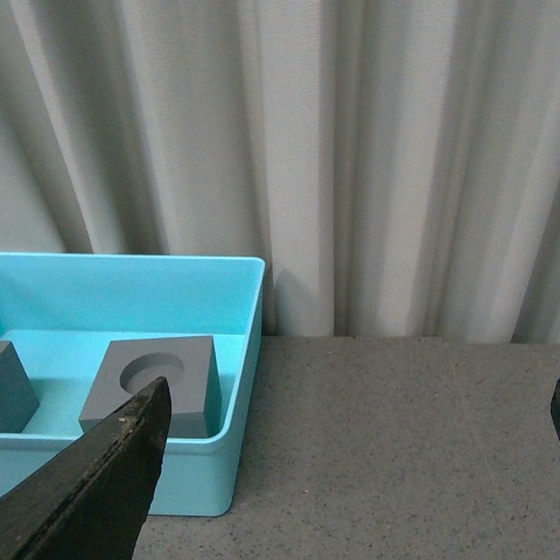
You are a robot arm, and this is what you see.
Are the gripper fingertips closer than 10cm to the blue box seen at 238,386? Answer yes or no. No
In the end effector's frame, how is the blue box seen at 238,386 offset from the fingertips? 6.5cm to the left, 16.8cm down, 18.5cm forward
